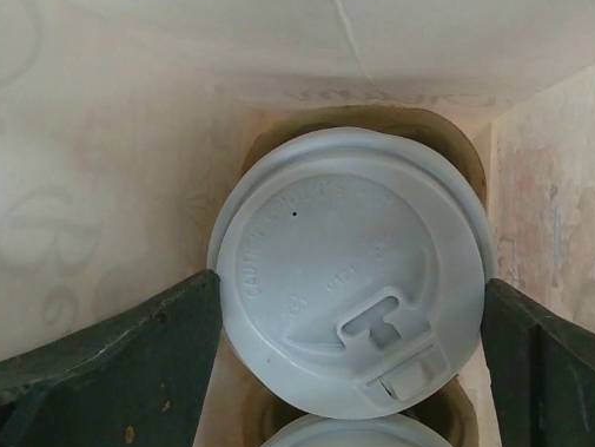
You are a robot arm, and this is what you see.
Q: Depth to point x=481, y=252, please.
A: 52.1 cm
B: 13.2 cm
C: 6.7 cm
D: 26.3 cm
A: B: 13.2 cm
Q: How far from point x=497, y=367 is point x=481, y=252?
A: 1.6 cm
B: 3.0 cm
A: B: 3.0 cm
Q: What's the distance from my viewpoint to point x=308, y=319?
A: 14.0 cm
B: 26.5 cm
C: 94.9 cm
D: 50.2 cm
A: A: 14.0 cm
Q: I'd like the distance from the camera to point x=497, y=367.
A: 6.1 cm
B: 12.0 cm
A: B: 12.0 cm
